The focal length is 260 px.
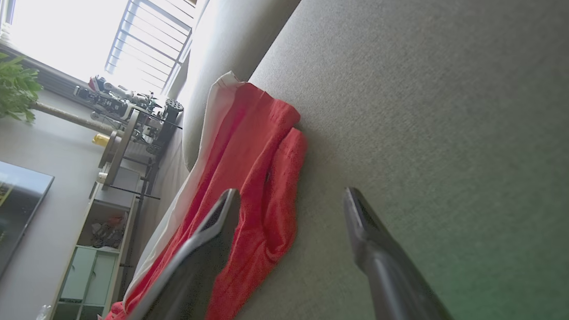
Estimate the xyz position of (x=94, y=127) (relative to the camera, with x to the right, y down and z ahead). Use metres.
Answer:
(-1.976, -0.342, 2.613)

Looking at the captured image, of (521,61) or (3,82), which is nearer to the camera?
(521,61)

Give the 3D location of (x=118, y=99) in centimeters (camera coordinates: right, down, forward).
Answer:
(-147.9, -53.8, 223.8)

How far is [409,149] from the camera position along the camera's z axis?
0.402ft

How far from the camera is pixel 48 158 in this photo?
2.362 meters

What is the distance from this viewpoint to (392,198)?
12.2cm

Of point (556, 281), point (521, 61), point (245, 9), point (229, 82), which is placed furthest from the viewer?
point (245, 9)

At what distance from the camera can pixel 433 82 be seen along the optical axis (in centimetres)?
12.4

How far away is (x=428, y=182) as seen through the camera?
0.112 meters

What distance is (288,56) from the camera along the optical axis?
264mm

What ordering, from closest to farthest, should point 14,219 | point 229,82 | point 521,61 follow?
point 521,61
point 229,82
point 14,219

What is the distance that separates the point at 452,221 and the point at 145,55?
344.2 centimetres

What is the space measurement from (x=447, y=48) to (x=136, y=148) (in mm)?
2874

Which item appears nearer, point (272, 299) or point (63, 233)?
point (272, 299)

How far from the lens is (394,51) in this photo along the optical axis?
15.0 centimetres

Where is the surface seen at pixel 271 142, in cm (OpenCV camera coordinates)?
(-1.0, -1.3, 18.6)

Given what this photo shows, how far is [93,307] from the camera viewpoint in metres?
1.597

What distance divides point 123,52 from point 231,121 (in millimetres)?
3287

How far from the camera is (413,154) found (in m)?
0.120

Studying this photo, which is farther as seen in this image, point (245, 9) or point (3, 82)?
point (3, 82)

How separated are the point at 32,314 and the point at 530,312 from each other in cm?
257.8

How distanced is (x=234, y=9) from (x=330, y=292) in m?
0.751

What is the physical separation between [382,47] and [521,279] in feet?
0.447
